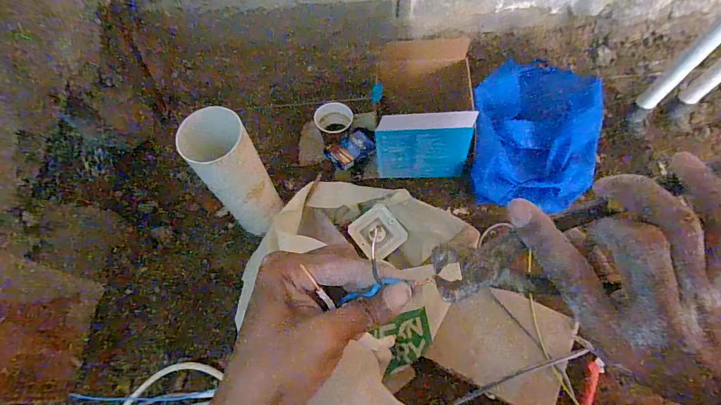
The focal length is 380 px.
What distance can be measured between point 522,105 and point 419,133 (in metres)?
0.25

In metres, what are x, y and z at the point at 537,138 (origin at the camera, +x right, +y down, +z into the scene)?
(0.353, -0.127, 0.754)

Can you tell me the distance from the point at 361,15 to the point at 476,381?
75.9 cm

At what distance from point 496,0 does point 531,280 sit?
78.0 centimetres

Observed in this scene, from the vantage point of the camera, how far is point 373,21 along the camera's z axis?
83.0 cm

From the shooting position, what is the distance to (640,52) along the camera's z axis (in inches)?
33.55

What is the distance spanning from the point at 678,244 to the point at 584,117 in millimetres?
660

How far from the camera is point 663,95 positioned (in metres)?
0.74

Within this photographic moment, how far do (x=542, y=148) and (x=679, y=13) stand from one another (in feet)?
1.61

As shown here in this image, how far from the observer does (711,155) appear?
77.5 cm

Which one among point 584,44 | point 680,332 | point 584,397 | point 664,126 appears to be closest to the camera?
point 680,332

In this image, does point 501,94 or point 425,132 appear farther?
point 501,94

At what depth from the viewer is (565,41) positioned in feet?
2.89

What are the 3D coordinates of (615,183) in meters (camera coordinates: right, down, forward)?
(0.141, -0.011, 0.208)

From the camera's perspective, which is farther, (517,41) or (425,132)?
(517,41)

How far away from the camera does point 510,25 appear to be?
85.5 cm

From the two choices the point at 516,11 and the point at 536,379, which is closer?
the point at 536,379

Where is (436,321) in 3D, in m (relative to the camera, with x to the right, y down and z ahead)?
(0.121, 0.188, 0.596)

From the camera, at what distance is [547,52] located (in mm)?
898

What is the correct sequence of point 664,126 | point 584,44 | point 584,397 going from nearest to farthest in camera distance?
point 584,397 → point 664,126 → point 584,44

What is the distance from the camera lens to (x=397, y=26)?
0.85 metres

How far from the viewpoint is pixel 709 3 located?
83.1 centimetres
